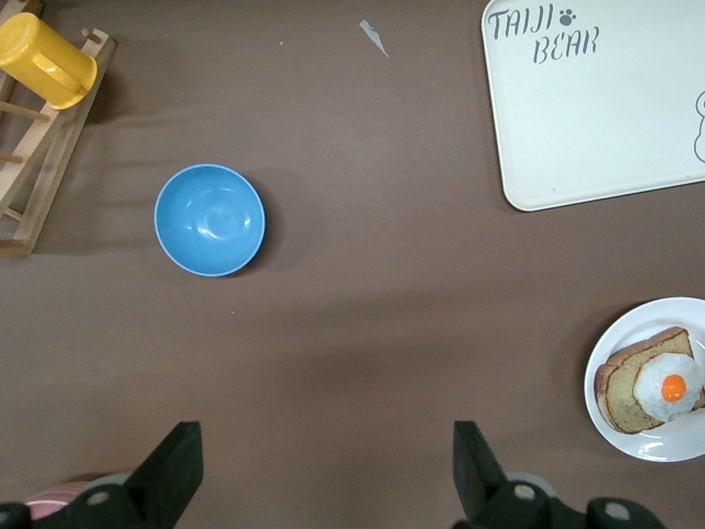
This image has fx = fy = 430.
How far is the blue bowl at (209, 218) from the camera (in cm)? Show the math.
Physical size: about 13.6 cm
Edge pixels: (209, 164), (209, 276)
Size in pixels = 276 - 164 = 112 px
Distance from the camera = focal length * physical size / size in pixels = 430 * 13.6 / 112 = 52.2 cm
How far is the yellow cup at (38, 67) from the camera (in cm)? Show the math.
Physical size: about 6.6 cm
Edge pixels: (25, 85), (61, 36)
Size in pixels = sqrt((61 - 25)^2 + (85 - 36)^2) = 61 px
Distance from the camera = focal length * physical size / size in pixels = 430 * 6.6 / 61 = 46.5 cm
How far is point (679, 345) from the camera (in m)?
0.529
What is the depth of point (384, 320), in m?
0.569
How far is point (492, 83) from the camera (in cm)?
53.1
